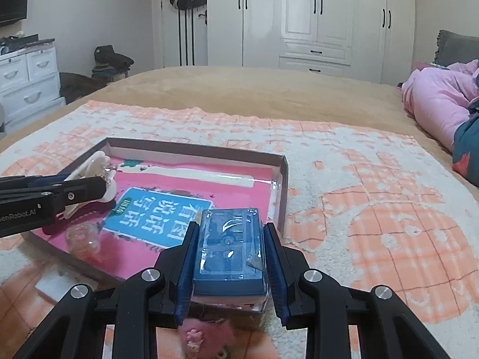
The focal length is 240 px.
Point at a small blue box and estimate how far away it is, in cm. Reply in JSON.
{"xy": [230, 267], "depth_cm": 9.0}
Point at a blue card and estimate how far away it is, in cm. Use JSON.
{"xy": [154, 218], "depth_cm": 26.6}
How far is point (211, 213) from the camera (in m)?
0.115
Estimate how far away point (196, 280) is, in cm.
8.7
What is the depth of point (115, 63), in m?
2.033
